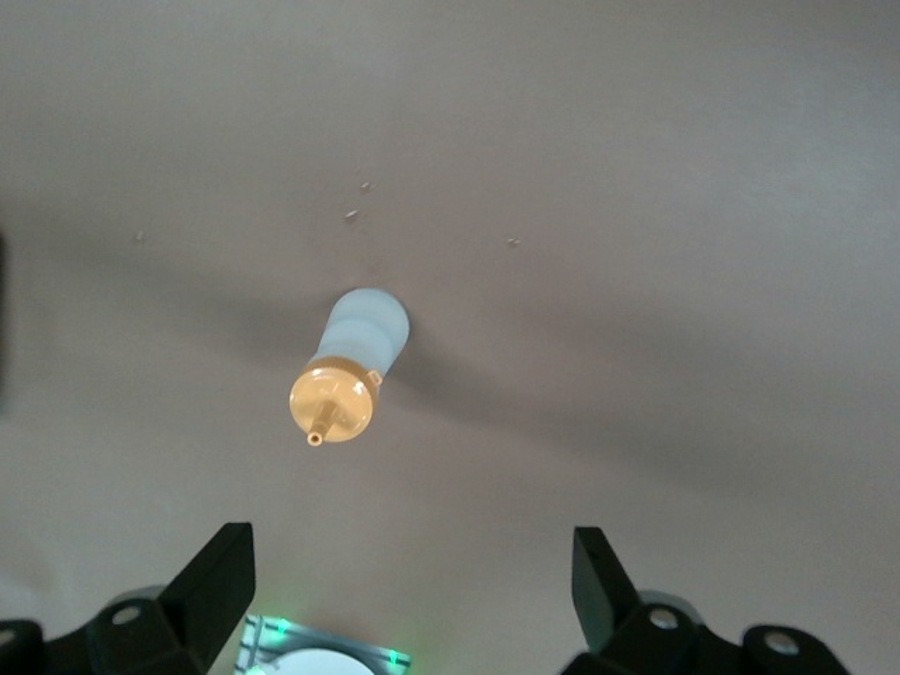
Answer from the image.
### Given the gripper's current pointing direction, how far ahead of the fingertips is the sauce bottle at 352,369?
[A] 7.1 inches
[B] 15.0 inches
A

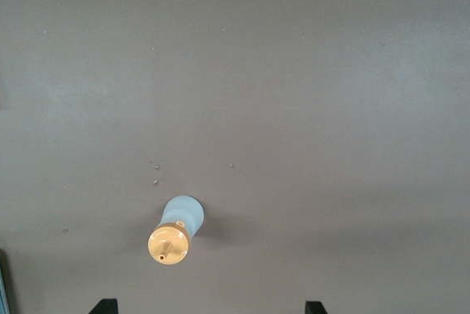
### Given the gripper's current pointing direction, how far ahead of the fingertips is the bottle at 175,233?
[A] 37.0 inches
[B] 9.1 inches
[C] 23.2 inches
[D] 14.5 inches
B

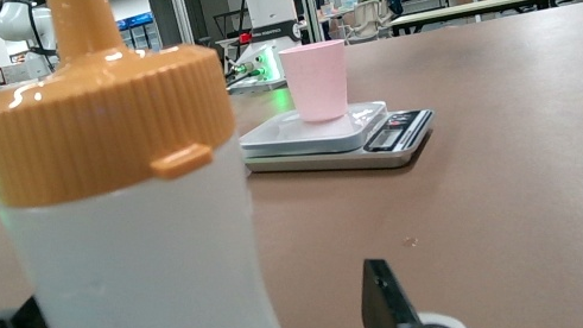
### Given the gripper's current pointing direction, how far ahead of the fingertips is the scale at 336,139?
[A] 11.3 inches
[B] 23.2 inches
A

